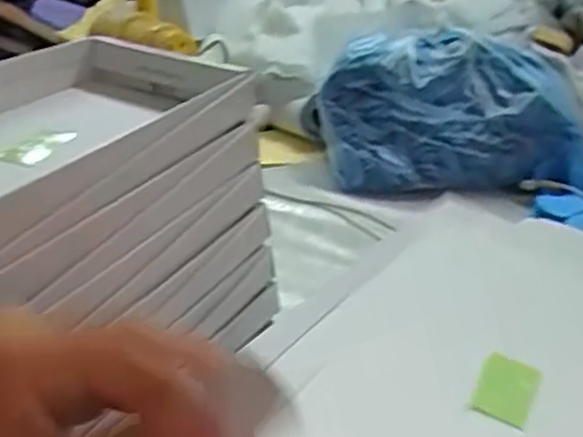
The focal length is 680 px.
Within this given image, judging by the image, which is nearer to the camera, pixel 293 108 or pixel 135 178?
pixel 135 178

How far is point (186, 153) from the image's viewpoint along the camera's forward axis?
0.428 metres

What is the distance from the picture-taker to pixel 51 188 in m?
0.329

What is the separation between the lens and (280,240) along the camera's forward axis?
2.560 feet

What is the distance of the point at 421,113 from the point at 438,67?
0.208ft

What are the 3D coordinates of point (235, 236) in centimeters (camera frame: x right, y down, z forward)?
(-4.1, 1.3, 49.6)

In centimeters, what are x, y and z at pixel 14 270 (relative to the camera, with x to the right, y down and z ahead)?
(-13.2, 2.5, 32.4)

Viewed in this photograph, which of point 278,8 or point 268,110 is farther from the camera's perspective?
point 278,8

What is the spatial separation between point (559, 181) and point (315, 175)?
30.0cm

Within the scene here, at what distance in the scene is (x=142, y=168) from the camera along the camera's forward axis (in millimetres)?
389

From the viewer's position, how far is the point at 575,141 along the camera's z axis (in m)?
0.843

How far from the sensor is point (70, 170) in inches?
13.28

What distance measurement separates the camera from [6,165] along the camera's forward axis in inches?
16.96

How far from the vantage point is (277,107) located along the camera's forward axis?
1.009 m

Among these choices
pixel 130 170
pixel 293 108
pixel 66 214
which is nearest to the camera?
pixel 66 214

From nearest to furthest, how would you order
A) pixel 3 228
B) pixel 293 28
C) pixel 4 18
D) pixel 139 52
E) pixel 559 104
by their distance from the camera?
pixel 3 228 → pixel 139 52 → pixel 559 104 → pixel 293 28 → pixel 4 18

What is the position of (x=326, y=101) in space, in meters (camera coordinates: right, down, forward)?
(0.045, -0.151, 0.878)

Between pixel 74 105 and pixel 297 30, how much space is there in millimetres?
701

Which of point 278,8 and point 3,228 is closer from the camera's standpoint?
point 3,228

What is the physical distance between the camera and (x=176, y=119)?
1.338ft

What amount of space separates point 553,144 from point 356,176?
24.8cm

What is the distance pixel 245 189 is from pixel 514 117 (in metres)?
0.465

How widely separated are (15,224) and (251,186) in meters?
0.216
